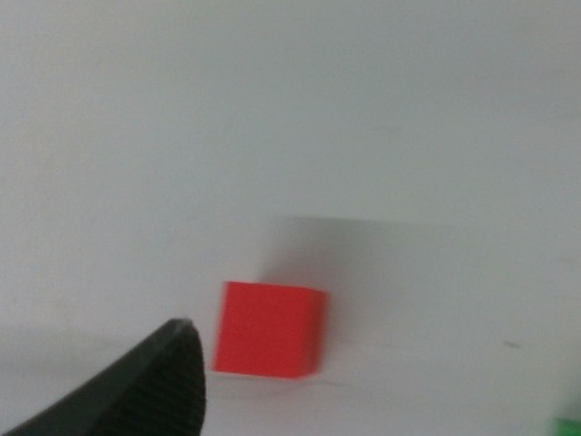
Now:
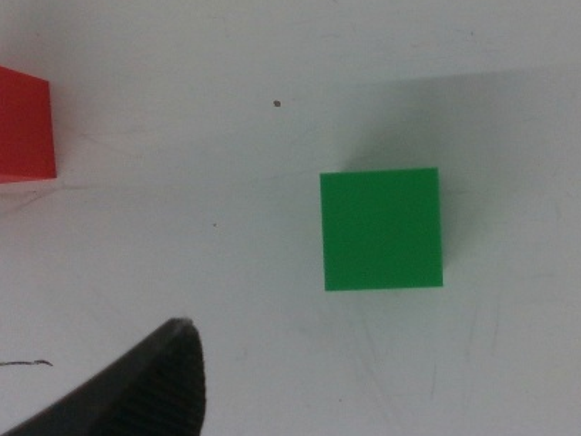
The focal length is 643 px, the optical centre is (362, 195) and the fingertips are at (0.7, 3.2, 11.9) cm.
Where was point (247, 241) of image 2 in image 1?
out of view
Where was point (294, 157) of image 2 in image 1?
[522, 392]
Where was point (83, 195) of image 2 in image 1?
[336, 392]
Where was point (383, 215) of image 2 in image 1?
out of view
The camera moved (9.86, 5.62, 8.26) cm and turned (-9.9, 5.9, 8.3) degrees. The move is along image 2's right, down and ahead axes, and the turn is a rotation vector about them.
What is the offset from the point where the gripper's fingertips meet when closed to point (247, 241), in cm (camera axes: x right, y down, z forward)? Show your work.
In image 1: out of view, so can't triangulate
Estimated depth ≈ 32.3 cm
Right of the camera = (x - centre x) * depth / focal length = (247 - 362) * 32.3 / 643 = -5.8 cm
Down from the camera = (y - centre y) * depth / focal length = (241 - 195) * 32.3 / 643 = 2.3 cm
From the fingertips = (right, down, depth) - fingertips = (-5.8, 2.3, 32.3) - (0.7, 3.2, 11.9) = (-6.5, -0.9, 20.4) cm
If I closed now, would that point be between the fingertips? no
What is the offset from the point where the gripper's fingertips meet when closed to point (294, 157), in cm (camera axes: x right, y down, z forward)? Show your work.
In image 1: (522, 392)
Lens distortion: small
With the camera's turn undone = (522, 392) rotated by (9.9, -5.9, -8.3) degrees = (467, 254)
Disparity in x = 467 - 294 = 173 px
Pixels from centre = 467 - 362 = 105 px
Depth = (focal length * move right - pixels from centre * move ahead) / disparity = (643 * 9.86 - 105 * 8.26) / 173 = (6339.98 - 867.3) / 173 = 5472.68 / 173 = 31.6 cm
Right of the camera = (x - centre x) * depth / focal length = (294 - 362) * 31.6 / 643 = -3.3 cm
Down from the camera = (y - centre y) * depth / focal length = (157 - 195) * 31.6 / 643 = -1.9 cm
From the fingertips = (right, down, depth) - fingertips = (-3.3, -1.9, 31.6) - (0.7, 3.2, 11.9) = (-4.0, -5.1, 19.7) cm
If I closed now, would that point be between the fingertips? no
